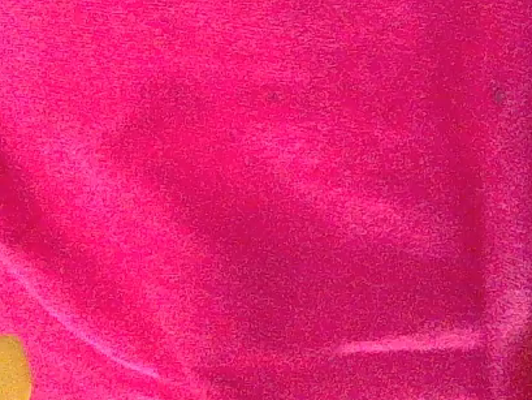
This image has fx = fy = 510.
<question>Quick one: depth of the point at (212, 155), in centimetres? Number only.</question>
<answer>11.1</answer>
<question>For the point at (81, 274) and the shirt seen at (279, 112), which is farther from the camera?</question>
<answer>point at (81, 274)</answer>
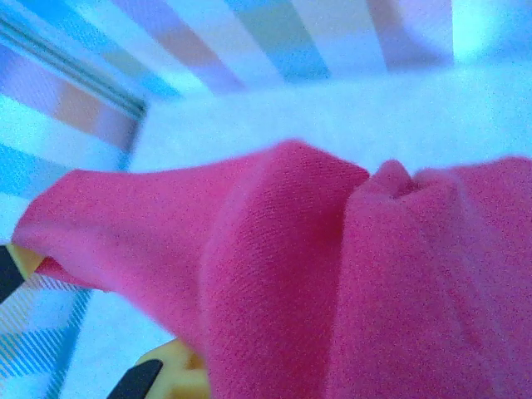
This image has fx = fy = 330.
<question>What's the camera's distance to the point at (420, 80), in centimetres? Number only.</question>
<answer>46.4</answer>
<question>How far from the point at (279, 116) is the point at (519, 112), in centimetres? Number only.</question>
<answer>33.8</answer>
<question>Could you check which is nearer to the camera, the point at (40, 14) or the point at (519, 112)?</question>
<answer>point at (519, 112)</answer>
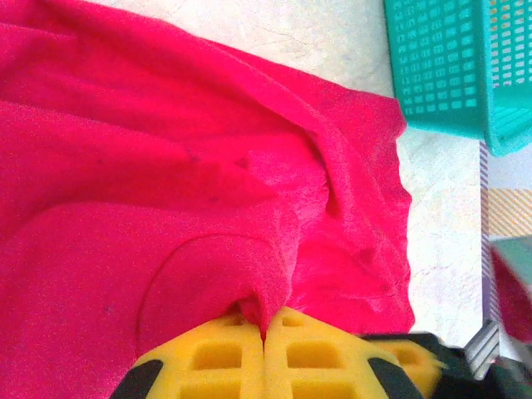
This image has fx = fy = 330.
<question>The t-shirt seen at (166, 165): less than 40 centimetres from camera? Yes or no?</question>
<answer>Yes</answer>
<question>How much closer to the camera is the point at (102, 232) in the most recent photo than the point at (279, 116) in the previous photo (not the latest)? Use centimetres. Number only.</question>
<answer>42.0</answer>
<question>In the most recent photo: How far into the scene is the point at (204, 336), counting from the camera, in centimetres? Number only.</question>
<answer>7.2</answer>
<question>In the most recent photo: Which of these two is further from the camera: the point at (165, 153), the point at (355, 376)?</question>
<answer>point at (165, 153)</answer>
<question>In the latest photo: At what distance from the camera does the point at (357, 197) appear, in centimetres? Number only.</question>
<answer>27.7</answer>
